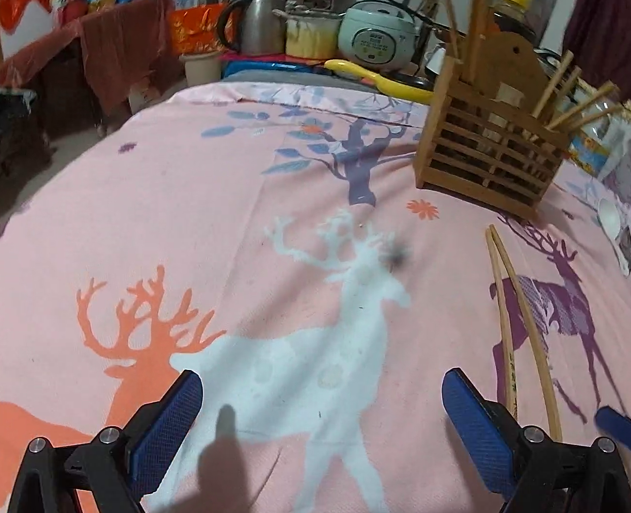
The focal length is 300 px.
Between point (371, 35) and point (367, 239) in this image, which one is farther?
point (371, 35)

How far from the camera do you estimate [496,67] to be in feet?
0.74

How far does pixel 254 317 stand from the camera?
15.7 cm

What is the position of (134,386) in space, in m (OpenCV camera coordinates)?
(-0.091, 0.062, 0.118)

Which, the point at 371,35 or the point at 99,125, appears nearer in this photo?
the point at 371,35

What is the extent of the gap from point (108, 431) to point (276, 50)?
3.236 feet

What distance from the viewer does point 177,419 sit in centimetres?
8.3

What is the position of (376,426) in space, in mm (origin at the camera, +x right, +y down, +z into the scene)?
(29, 80, 123)

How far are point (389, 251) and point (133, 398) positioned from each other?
0.604ft

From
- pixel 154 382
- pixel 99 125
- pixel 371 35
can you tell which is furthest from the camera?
pixel 99 125

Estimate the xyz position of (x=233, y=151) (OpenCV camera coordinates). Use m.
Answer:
(-0.083, -0.108, 0.284)

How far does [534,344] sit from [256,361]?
0.617ft

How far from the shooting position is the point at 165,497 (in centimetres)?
8.4

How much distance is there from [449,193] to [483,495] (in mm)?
273

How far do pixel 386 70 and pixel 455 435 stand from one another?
2.832 feet

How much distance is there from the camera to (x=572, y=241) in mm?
268

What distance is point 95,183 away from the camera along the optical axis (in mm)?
236

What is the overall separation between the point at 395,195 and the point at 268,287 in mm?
154

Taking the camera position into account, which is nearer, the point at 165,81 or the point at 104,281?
the point at 104,281

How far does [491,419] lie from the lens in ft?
0.23

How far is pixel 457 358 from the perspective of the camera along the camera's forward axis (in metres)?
0.15

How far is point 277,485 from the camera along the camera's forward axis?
99 millimetres

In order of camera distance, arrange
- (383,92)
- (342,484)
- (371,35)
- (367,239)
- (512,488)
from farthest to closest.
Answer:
(371,35)
(383,92)
(367,239)
(342,484)
(512,488)
